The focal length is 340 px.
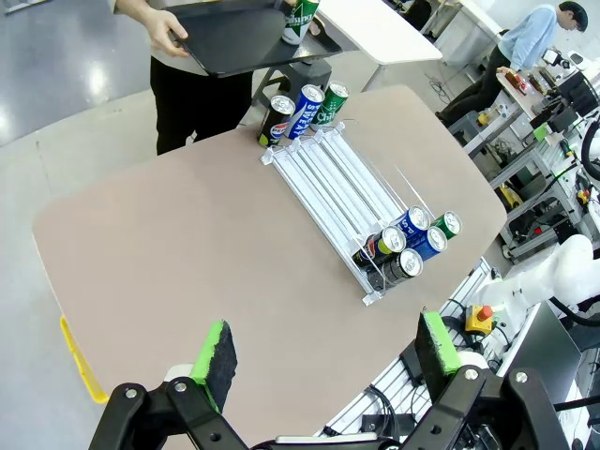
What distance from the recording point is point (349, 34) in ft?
3.75

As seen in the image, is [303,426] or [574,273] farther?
[574,273]

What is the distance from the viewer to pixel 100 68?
1683 mm

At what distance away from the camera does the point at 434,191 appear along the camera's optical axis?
2.918 ft

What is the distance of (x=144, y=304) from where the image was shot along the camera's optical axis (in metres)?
0.51

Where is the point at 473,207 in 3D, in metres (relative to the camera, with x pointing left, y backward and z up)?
(-0.529, -0.939, 0.066)

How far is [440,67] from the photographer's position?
324.5 cm

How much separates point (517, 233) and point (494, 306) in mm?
1681

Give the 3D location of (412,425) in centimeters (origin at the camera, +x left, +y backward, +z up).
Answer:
(-28.2, -71.6, -48.7)

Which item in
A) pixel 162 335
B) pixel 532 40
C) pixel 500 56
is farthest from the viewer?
pixel 500 56

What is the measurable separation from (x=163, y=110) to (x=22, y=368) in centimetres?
114.7

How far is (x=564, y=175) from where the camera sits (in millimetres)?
1786

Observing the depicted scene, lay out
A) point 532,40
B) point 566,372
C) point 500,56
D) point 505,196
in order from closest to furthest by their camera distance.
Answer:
point 566,372 → point 532,40 → point 500,56 → point 505,196

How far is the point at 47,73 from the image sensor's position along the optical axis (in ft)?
4.99

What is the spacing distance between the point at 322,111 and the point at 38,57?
2.11 metres

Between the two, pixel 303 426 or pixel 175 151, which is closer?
pixel 303 426

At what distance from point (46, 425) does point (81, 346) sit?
0.97 m

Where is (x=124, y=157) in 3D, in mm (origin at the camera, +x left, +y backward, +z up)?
(875, -1516, 357)

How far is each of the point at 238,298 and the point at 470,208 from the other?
2.408 feet

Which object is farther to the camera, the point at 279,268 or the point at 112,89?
the point at 112,89

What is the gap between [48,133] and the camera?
1.39 meters

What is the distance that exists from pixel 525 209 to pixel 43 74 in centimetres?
332.8

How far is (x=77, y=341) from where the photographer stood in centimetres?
44.1
